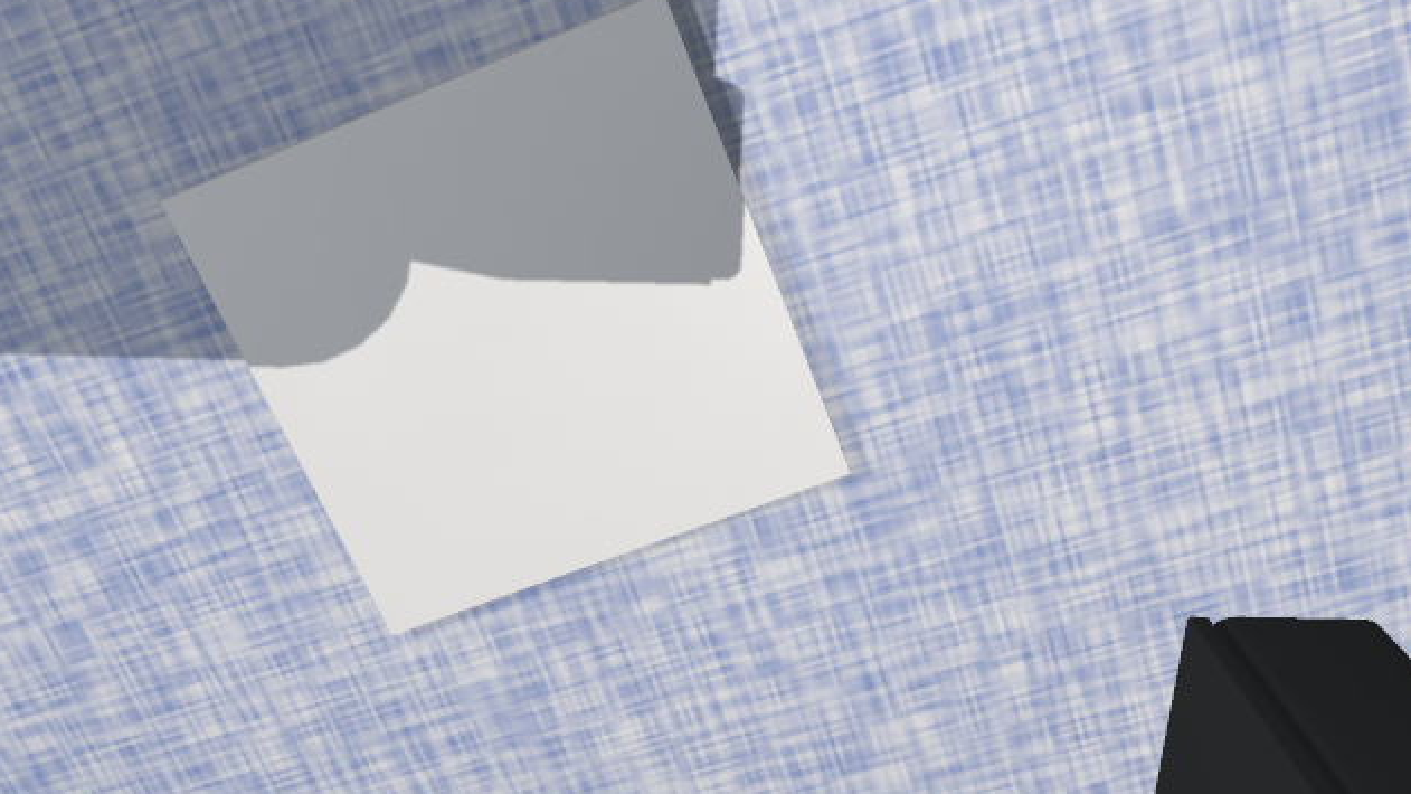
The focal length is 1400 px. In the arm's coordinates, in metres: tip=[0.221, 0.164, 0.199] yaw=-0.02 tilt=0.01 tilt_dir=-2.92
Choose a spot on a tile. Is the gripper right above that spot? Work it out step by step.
Tile: pixel (517, 318)
Going straight down, the gripper lands at: (550, 246)
Gap right in the picture: about -0.005 m
Gap up in the picture: about -0.011 m
Picture right, in the arm's axes = (cos(yaw), sin(yaw)) = (cos(-0.02), sin(-0.02)) = (1.000, -0.020)
Picture up, in the arm's axes = (-sin(yaw), cos(yaw)) = (0.020, 1.000)
Move = gap right * picture right + gap up * picture up = -0.005 * (1.000, -0.020) + (-0.011) * (0.020, 1.000) = (-0.005, -0.011) m
New position = tip + move = (0.221, 0.164) + (-0.005, -0.011) = (0.216, 0.153) m
Length of the move = sqrt((-0.005)^2 + (-0.011)^2) = 0.012 m
Lined up (within 0.02 m)? 0.012 < 0.02, so yes
